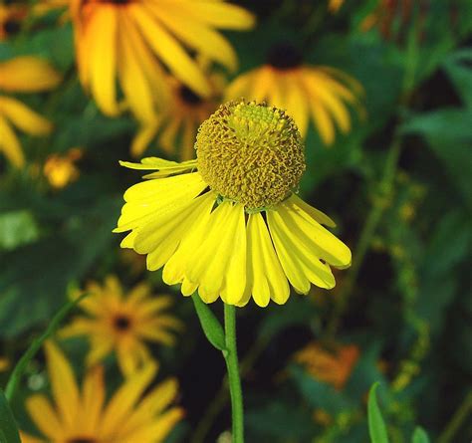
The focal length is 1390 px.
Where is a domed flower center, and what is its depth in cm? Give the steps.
Location: (250, 153)
Edge pixels: (207, 119), (295, 187)
Apparent size = sqrt((295 - 207)^2 + (187 - 119)^2) = 111 px
True size: about 1.7 cm
Distance = focal length * true size / apparent size = 1390 * 1.7 / 111 = 21.3 cm
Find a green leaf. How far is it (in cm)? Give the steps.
Location: (37, 345)
Edge pixels: (5, 395), (85, 293)
Apparent size = sqrt((85 - 5)^2 + (395 - 293)^2) = 130 px
True size: about 2.0 cm
Distance = focal length * true size / apparent size = 1390 * 2.0 / 130 = 21.4 cm
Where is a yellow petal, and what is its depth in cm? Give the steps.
Location: (133, 78)
Edge pixels: (118, 11), (146, 122)
Apparent size = sqrt((146 - 118)^2 + (122 - 11)^2) = 114 px
True size: about 3.4 cm
Distance = focal length * true size / apparent size = 1390 * 3.4 / 114 = 41.5 cm
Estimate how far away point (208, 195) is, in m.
0.221
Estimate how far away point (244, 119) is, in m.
0.219
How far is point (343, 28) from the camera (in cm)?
57.7
